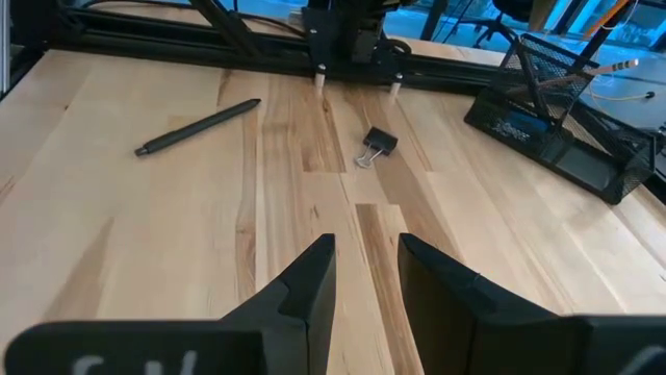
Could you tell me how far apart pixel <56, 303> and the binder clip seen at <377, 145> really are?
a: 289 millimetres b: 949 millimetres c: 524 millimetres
a
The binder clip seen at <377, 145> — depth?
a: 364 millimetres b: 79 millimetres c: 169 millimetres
a
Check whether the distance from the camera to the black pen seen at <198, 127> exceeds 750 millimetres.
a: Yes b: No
b
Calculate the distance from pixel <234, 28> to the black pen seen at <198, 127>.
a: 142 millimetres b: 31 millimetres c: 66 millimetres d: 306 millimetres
a
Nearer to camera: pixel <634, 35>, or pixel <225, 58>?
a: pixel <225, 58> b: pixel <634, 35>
a
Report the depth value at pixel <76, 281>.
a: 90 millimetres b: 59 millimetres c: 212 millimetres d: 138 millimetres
c
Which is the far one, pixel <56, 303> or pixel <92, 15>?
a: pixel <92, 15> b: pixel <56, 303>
a
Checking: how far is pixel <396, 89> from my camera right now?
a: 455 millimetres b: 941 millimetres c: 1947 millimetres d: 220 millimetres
a
